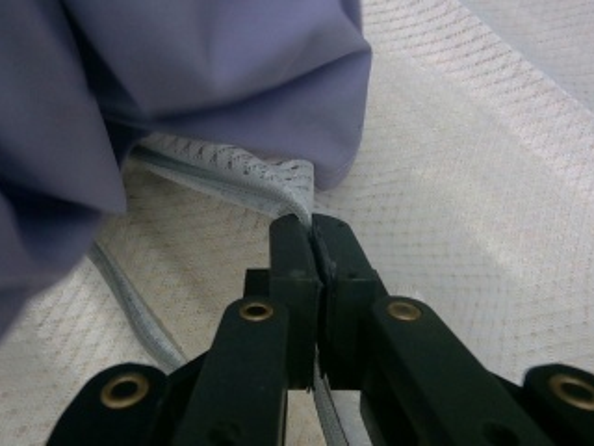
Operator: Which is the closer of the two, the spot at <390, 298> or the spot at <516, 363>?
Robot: the spot at <390, 298>
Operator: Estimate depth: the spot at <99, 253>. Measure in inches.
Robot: 6.6 inches
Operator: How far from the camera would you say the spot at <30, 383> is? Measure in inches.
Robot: 5.9 inches
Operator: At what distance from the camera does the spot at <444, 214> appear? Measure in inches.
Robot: 7.5 inches
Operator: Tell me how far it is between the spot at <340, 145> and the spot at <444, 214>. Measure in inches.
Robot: 2.6 inches
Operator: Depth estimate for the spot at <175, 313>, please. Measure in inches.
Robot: 6.4 inches
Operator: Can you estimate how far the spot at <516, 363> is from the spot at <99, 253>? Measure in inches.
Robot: 7.1 inches
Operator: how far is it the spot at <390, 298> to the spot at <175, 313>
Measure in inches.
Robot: 4.5 inches
